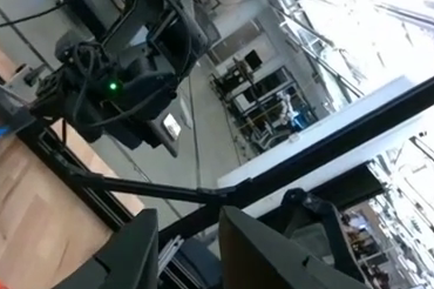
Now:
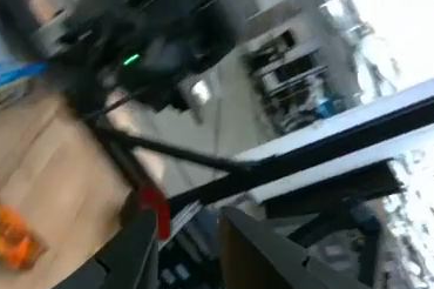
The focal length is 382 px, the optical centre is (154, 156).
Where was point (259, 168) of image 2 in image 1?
[239, 191]
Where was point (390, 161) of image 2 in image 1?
[369, 163]
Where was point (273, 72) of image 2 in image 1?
[243, 93]
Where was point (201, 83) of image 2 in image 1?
[172, 116]
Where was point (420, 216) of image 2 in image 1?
[407, 213]
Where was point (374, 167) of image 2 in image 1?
[356, 171]
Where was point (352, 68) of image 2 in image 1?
[318, 79]
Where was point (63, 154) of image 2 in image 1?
[38, 207]
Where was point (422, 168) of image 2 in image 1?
[400, 166]
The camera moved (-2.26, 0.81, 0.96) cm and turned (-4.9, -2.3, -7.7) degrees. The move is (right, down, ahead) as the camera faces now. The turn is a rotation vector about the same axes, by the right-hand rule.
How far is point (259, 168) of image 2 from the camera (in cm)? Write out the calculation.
In image 1: (239, 191)
Lens distortion: small
With the camera's turn undone = (239, 191) rotated by (4.9, 2.3, 7.7) degrees = (251, 171)
Parallax in x = 251 - 259 = -8 px, too small to triangulate
Estimated depth ≈ 72.6 cm
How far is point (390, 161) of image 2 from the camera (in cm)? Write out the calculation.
In image 1: (369, 163)
Lens distortion: small
With the camera's turn undone = (369, 163) rotated by (4.9, 2.3, 7.7) degrees = (389, 161)
Parallax in x = 389 - 390 = -1 px, too small to triangulate
Estimated depth ≈ 415.2 cm
